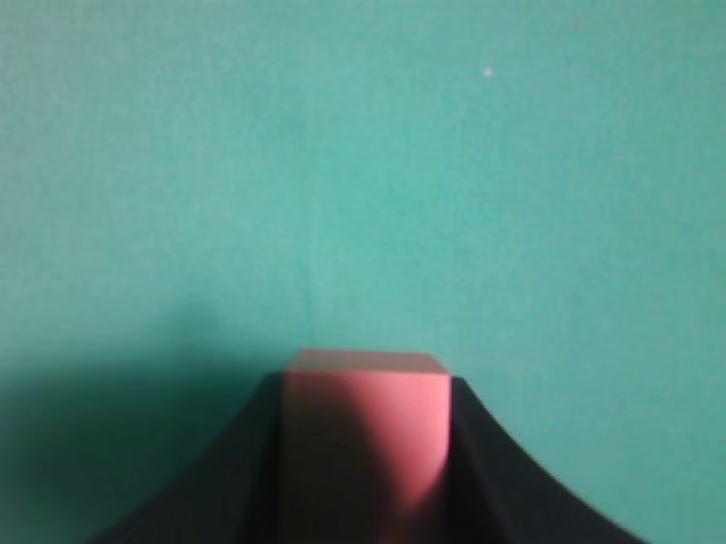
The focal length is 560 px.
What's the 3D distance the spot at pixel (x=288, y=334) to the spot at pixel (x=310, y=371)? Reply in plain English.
Best guess: 3.5 centimeters.
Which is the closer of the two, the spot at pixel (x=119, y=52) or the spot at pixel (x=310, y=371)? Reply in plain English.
The spot at pixel (x=310, y=371) is in front.
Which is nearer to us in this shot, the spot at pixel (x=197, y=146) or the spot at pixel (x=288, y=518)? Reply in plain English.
The closer one is the spot at pixel (x=288, y=518).
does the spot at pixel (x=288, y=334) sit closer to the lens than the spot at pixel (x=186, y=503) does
no
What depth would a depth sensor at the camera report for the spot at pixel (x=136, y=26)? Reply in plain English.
Close to 13.7 centimeters.
